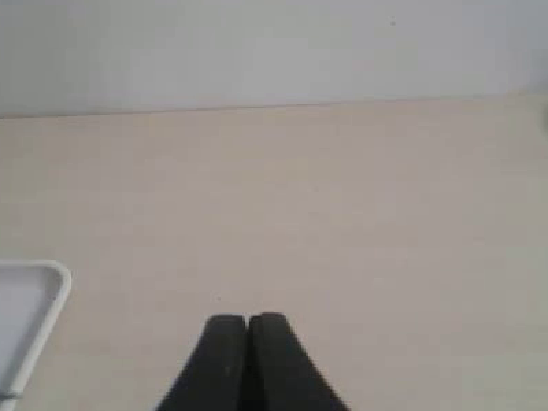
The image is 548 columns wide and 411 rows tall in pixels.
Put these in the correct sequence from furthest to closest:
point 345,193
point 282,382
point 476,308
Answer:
point 345,193, point 476,308, point 282,382

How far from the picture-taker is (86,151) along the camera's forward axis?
616mm

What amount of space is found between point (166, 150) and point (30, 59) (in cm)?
18.0

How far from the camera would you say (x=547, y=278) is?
0.443 meters

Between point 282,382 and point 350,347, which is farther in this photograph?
point 350,347

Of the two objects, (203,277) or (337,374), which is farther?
(203,277)

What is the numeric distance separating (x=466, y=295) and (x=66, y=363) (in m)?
0.245

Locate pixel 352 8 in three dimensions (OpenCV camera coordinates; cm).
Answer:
(7.3, -18.3, 62.6)

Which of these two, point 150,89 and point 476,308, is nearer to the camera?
point 476,308

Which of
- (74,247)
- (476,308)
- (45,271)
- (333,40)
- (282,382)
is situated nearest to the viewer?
(282,382)

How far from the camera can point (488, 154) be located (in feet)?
1.917

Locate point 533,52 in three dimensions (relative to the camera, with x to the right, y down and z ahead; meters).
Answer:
(0.245, -0.145, 0.652)

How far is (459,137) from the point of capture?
24.05 inches

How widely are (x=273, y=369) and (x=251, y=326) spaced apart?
0.64 inches

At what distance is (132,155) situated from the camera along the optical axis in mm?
607

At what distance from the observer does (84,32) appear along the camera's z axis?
0.644 meters

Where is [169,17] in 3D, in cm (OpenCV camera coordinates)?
(-10.0, -18.0, 63.3)

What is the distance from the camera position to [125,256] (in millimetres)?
477

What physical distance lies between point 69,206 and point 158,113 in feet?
0.594

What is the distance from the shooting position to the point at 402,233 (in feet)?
1.608

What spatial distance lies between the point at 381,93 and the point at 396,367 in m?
0.357

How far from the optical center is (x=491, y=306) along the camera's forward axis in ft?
1.385

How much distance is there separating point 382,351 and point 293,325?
0.055 meters
